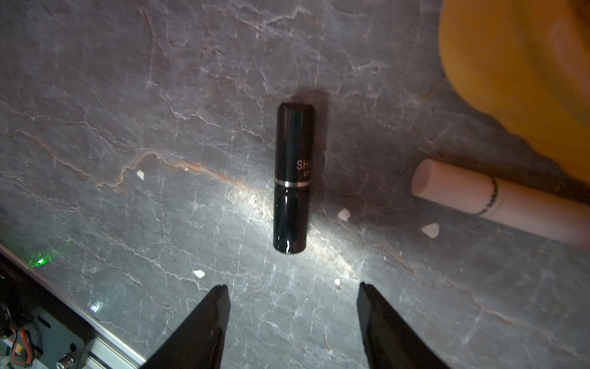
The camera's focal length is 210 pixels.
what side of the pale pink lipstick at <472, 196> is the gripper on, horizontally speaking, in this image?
Left
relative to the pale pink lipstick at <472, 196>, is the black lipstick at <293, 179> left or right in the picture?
Left
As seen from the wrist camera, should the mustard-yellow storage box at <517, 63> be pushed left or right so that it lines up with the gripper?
Left
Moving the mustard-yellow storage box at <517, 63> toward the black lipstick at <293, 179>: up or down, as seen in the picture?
Down
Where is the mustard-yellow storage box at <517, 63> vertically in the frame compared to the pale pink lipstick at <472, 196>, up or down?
Up
